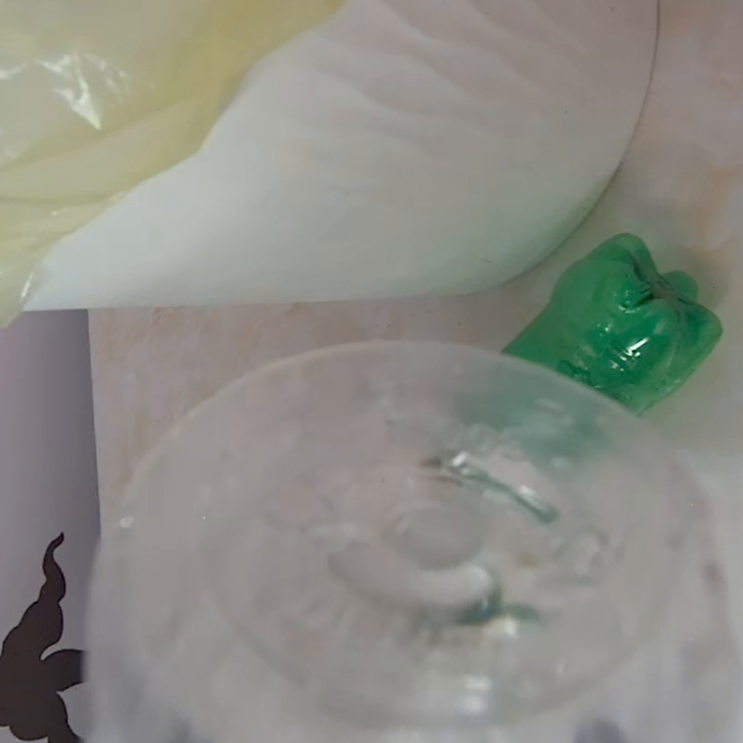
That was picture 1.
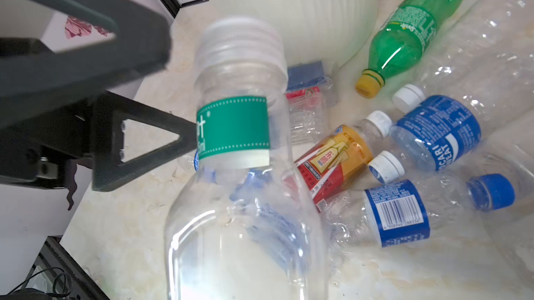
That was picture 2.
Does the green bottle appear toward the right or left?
right
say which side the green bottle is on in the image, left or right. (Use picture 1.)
right
